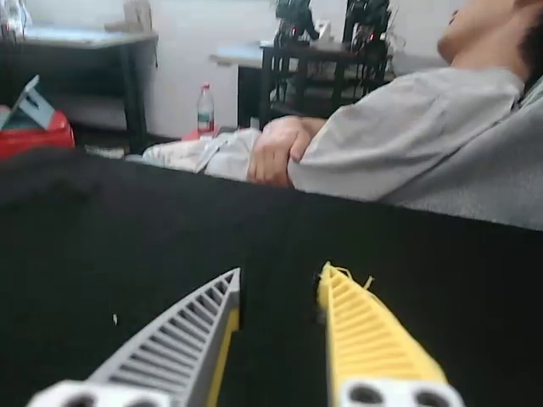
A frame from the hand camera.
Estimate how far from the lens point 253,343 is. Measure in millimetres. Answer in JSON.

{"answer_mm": 273}

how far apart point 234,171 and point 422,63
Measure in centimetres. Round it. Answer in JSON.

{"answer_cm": 138}

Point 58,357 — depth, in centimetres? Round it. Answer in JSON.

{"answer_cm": 25}

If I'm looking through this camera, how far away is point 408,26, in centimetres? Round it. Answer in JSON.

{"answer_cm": 172}

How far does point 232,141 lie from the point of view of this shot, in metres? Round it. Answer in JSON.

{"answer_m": 0.77}

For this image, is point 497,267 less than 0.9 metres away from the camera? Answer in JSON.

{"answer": true}

